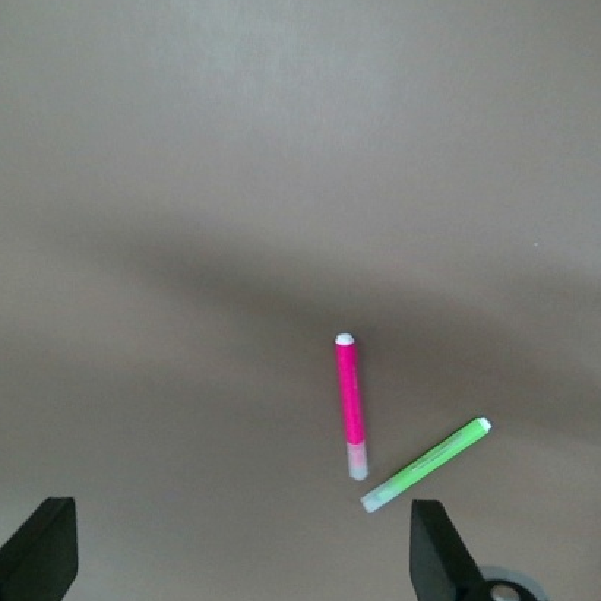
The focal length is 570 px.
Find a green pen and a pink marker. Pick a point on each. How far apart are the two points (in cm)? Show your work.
Green pen: at (459, 440), depth ≈ 48.9 cm
Pink marker: at (345, 353), depth ≈ 46.3 cm
Difference across the image ≈ 12.9 cm
Depth difference = 48.9 - 46.3 = 2.6 cm
Straight-line distance = √(difference across the image² + depth difference²) = √(12.9² + 2.6²) = 13.2 cm
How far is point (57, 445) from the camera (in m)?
0.491
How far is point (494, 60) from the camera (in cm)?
41.9
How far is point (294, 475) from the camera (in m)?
0.505
